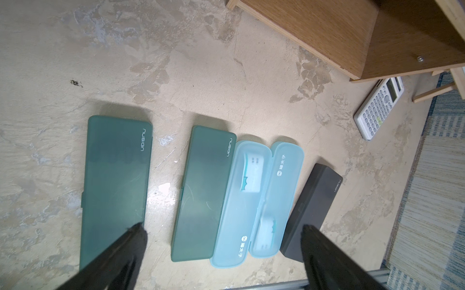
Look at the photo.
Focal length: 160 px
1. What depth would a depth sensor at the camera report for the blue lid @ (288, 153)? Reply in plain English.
Somewhere near 12.0 in.
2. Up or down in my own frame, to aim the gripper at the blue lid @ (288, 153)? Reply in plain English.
Move the gripper down.
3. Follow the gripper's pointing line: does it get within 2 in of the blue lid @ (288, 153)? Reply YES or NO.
NO.
